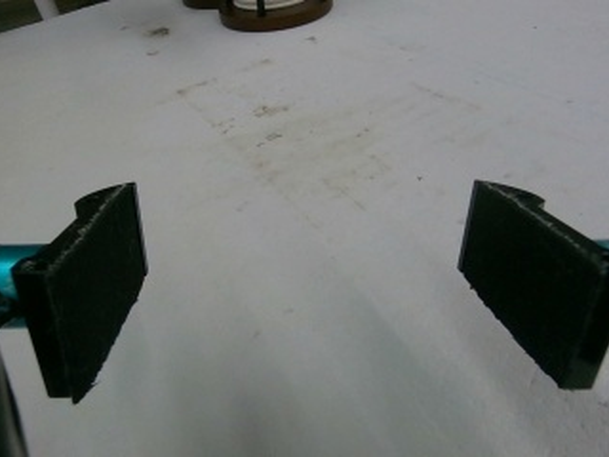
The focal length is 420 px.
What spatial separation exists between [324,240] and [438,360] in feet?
0.20

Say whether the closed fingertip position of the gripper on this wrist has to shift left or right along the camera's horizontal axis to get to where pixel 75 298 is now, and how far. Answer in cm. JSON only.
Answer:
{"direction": "left", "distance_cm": 4.1}

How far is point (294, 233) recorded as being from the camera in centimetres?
17.2

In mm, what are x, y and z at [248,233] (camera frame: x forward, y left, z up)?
(174, 24, -2)

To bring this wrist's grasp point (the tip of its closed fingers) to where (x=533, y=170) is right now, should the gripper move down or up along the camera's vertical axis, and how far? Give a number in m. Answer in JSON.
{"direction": "up", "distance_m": 0.032}

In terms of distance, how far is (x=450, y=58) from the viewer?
0.28m

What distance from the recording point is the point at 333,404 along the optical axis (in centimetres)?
11.9

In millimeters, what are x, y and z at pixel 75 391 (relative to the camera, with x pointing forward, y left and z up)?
(70, 41, -29)

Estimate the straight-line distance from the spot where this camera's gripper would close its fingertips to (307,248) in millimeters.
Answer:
52

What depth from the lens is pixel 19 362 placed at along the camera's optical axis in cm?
13.3

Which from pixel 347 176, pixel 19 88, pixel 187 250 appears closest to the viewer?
pixel 187 250

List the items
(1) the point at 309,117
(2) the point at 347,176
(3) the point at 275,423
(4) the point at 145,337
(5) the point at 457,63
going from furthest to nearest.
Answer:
(5) the point at 457,63, (1) the point at 309,117, (2) the point at 347,176, (4) the point at 145,337, (3) the point at 275,423

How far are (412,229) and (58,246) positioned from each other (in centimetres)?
13.0

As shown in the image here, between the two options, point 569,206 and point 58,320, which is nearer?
point 58,320

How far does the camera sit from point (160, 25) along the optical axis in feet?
1.31

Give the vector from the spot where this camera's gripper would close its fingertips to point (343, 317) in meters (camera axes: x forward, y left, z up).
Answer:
(0.028, -0.014, -0.023)

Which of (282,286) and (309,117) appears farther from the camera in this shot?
(309,117)

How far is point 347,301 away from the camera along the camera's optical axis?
145 millimetres

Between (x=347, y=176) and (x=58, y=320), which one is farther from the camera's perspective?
(x=347, y=176)

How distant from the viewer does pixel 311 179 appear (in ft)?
0.65

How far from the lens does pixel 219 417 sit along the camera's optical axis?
0.388 ft

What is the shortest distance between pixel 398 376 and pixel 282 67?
23.7 centimetres

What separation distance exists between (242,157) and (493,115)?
0.13 meters

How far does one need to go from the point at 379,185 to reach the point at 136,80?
21.9 centimetres

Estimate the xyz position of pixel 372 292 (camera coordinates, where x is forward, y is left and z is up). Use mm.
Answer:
(147, -23, -22)

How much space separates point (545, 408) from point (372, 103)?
0.587 ft

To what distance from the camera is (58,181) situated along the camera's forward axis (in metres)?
0.21
